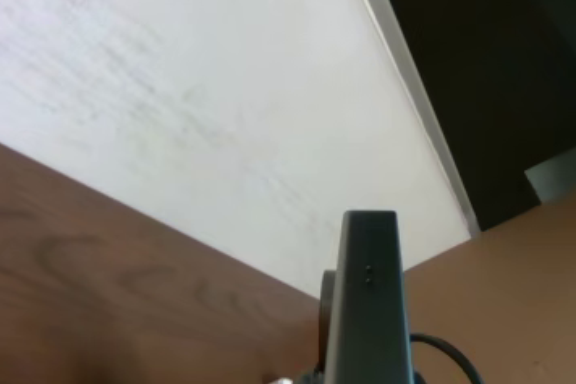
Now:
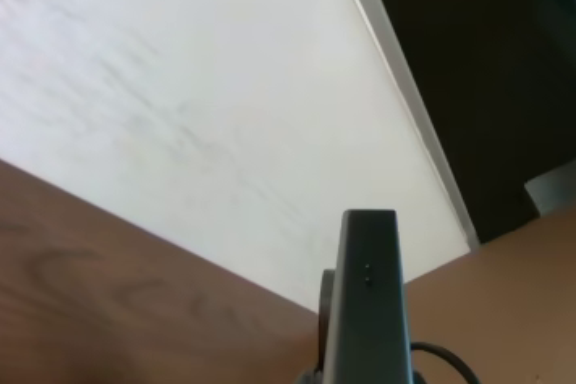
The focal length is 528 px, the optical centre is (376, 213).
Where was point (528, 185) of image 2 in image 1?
[528, 173]
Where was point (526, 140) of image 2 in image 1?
[528, 127]
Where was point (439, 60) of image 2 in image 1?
[441, 47]
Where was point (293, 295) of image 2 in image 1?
[295, 281]
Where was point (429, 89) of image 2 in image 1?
[431, 76]
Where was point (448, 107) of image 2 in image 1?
[450, 94]
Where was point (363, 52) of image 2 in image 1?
[365, 39]
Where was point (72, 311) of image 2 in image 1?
[78, 296]
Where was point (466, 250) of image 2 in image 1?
[467, 237]
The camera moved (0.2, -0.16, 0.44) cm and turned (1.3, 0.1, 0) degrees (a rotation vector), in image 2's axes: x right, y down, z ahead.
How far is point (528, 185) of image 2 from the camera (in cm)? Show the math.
In image 1: (528, 173)
Lens distortion: small
Without the rotation = (528, 173) rotated by (-1.3, -0.1, 0) degrees = (527, 185)
Shift in x = 527 - 528 = -1 px, too small to triangulate
Depth by eye ~ 104.0 cm
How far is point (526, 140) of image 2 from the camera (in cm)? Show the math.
In image 1: (528, 127)
Lens distortion: small
Without the rotation = (528, 127) rotated by (-1.3, -0.1, 0) degrees = (526, 139)
Shift in y = 139 - 140 = -1 px, too small to triangulate
Depth by eye ~ 91.0 cm
